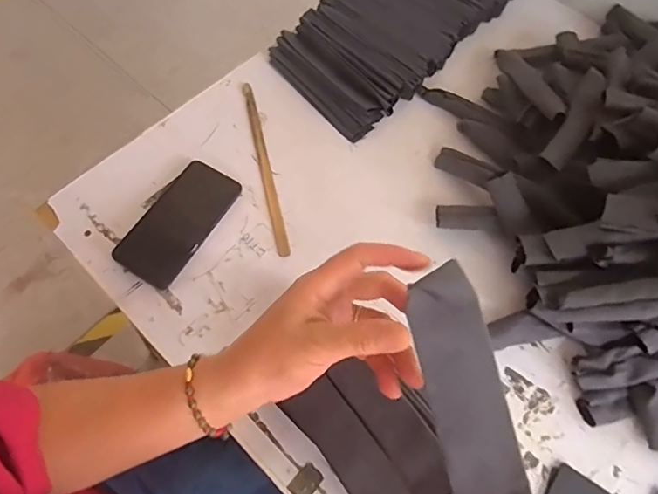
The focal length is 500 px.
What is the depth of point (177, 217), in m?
0.589
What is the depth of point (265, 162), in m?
0.653
